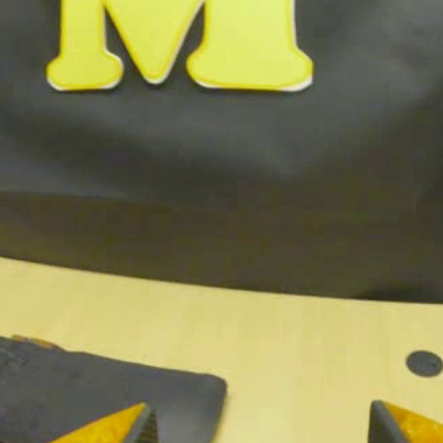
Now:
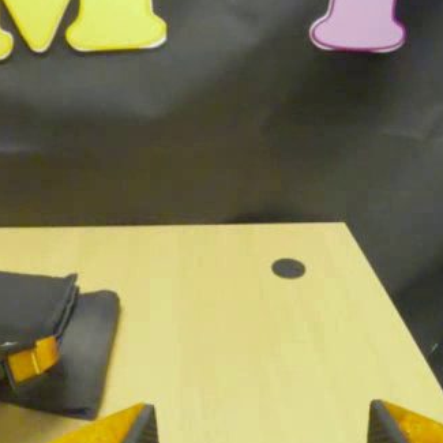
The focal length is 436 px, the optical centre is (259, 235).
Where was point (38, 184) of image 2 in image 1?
[148, 235]
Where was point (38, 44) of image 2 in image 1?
[153, 73]
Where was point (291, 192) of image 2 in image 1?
[440, 271]
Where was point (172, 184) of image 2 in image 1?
[306, 252]
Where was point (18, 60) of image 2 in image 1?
[128, 91]
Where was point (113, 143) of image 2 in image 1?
[241, 200]
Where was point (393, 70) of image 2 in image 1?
out of view
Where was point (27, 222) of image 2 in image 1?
[133, 273]
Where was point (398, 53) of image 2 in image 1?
out of view
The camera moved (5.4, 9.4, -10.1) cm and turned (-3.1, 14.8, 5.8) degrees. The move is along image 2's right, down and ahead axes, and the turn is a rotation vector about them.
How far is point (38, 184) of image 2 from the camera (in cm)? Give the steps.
Match in image 1: (148, 235)
Lens distortion: too large to triangulate
Depth by eye ≈ 69.7 cm
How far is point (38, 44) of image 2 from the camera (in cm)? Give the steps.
Match in image 1: (153, 73)
Lens distortion: too large to triangulate
Depth by eye ≈ 54.7 cm
